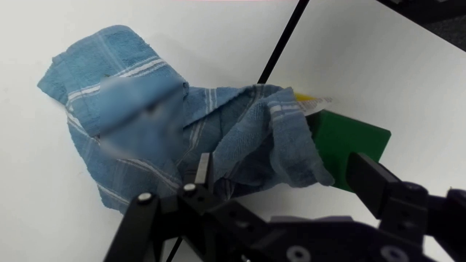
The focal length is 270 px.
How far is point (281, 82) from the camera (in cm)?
32.3
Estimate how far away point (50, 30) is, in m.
0.316
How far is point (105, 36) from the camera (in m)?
0.281
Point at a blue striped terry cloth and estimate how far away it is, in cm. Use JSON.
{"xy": [162, 120], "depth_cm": 29.3}
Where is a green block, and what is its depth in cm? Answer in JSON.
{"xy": [343, 135], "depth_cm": 18.3}
